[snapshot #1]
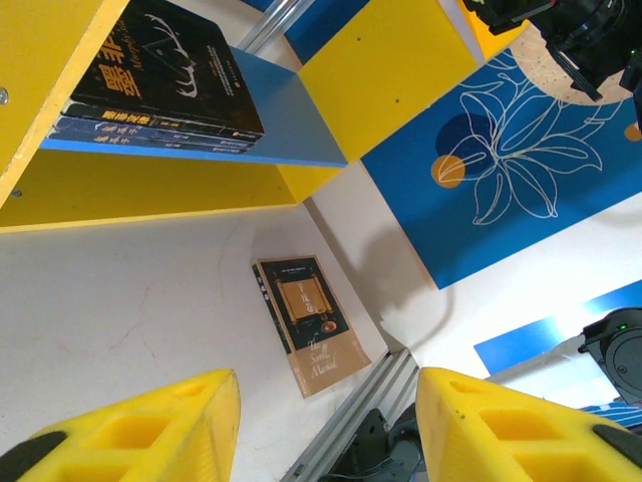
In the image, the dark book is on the left.
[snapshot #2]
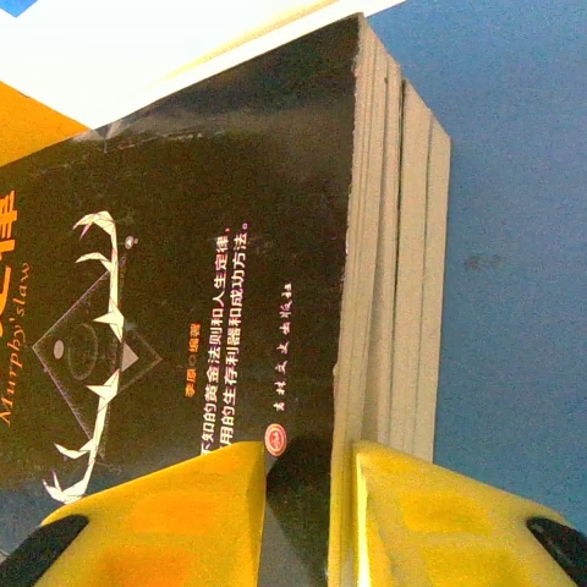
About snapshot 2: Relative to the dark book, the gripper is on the right.
